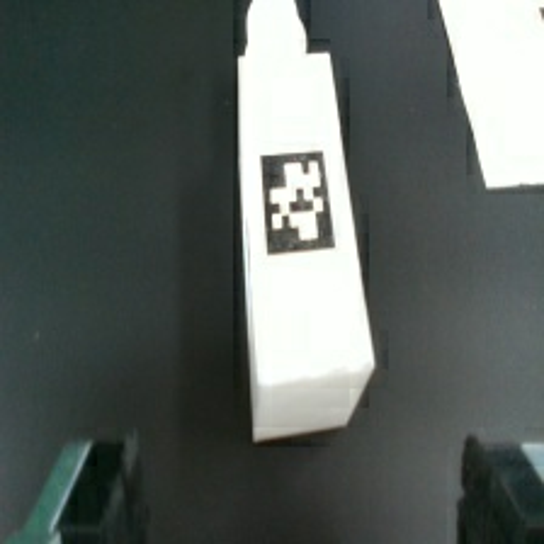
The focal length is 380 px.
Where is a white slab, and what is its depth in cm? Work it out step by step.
Pixel: (309, 343)
Opposite edges: (244, 221), (351, 215)
Size in pixels = sqrt((351 - 244)**2 + (221 - 215)**2) = 107 px
True size ~ 3.1 cm
Distance = focal length * true size / size in pixels = 380 * 3.1 / 107 = 11.0 cm
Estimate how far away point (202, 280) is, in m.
0.137
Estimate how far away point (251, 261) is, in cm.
10.7
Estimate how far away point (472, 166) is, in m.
0.160
